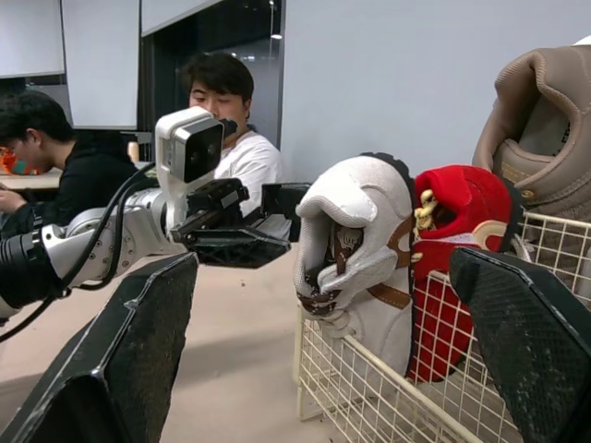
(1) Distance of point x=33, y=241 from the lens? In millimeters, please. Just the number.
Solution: 282
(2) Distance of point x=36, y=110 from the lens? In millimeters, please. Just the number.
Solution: 1012
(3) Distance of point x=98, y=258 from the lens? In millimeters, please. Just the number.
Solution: 295
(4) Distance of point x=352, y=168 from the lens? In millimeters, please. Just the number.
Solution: 198
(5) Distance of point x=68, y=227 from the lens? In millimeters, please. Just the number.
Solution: 303
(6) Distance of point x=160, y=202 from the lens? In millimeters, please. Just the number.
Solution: 296
